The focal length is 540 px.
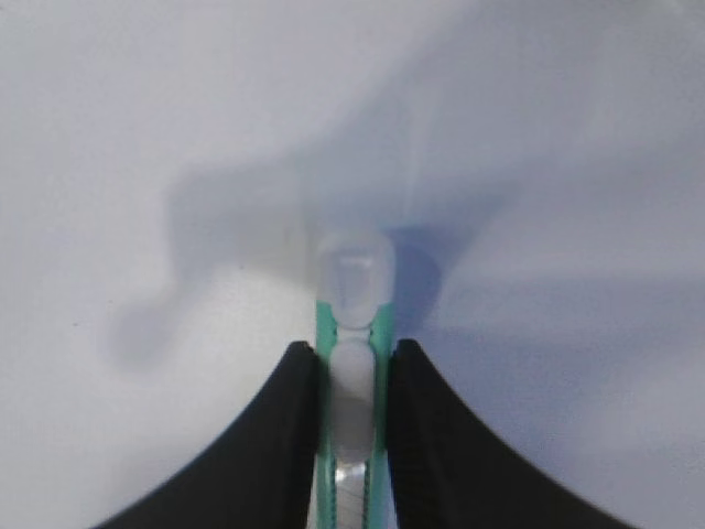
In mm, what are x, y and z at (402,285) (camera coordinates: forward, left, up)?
(135, -12, -11)

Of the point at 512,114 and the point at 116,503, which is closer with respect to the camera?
the point at 512,114

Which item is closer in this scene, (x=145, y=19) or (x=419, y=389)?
(x=419, y=389)

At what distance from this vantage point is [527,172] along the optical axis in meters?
0.13

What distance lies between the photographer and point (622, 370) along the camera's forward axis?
140 millimetres

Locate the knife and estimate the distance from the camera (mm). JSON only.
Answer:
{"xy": [353, 332], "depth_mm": 114}

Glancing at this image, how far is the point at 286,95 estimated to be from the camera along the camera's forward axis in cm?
12.4

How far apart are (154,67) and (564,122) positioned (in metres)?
0.09

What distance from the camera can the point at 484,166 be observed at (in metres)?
0.13

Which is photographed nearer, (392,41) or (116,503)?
(392,41)

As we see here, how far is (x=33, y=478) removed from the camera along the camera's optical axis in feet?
0.52

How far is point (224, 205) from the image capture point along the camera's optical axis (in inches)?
5.21

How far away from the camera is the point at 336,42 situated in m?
0.12

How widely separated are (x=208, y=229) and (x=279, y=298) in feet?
0.08

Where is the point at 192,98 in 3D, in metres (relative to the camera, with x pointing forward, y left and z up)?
(0.125, 0.038, 0.033)

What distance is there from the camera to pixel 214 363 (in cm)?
14.5

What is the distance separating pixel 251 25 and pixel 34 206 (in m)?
0.07

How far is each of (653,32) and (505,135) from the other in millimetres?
36
